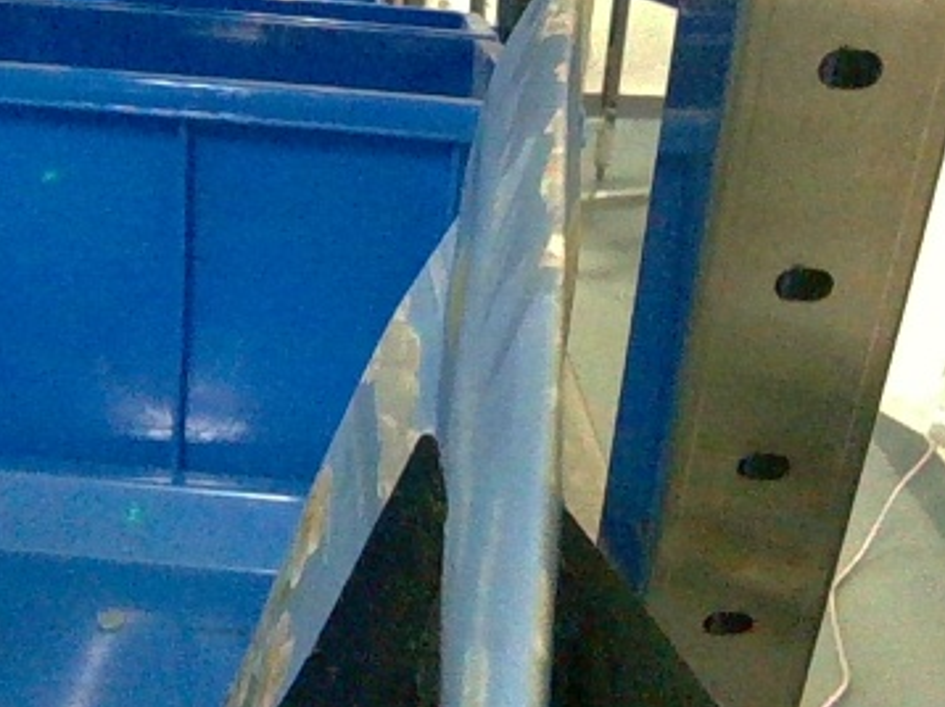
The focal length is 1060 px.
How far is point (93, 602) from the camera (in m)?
0.384
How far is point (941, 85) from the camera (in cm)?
21.5
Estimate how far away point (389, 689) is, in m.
0.068
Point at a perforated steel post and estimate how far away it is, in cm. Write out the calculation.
Pixel: (830, 175)
Opposite edges: (725, 112), (940, 167)
Span in the image = √((940 − 725)² + (167 − 112)²) = 222 px
Physical span ≈ 4.9 cm
Depth = focal length × physical span / span in the image = 1060 × 4.9 / 222 = 23.4 cm
